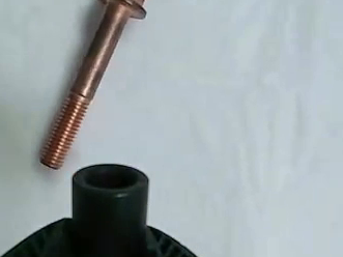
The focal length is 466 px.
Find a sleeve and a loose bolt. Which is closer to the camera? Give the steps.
Sleeve: pixel (109, 218), depth ≈ 11.6 cm
Loose bolt: pixel (94, 79), depth ≈ 17.7 cm
Compare the depths: 11.6 < 17.7
Closer to the camera: sleeve
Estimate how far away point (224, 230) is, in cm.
18.7
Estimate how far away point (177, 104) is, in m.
0.186
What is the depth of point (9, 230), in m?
0.182
